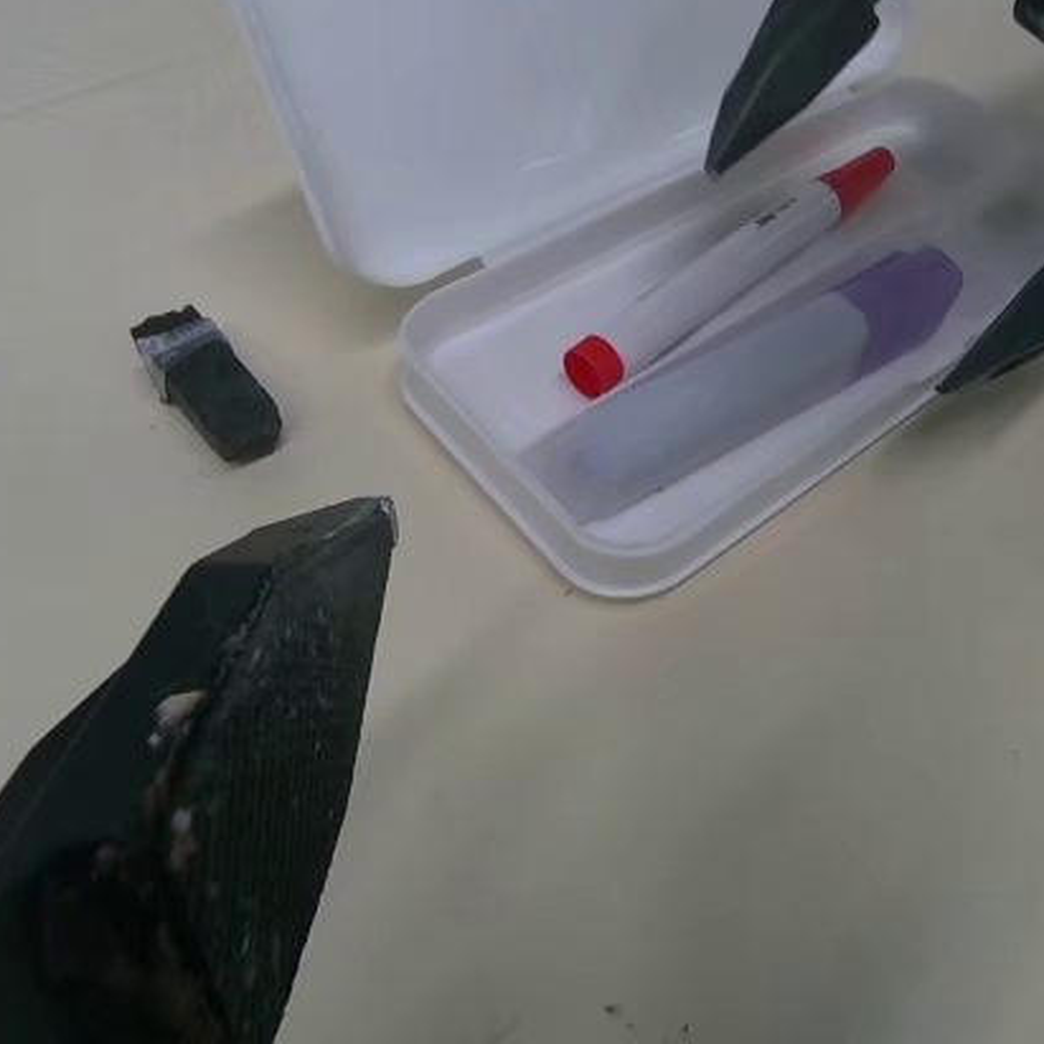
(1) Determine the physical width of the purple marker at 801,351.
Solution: approx. 0.9 in
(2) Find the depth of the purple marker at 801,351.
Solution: approx. 9.0 in
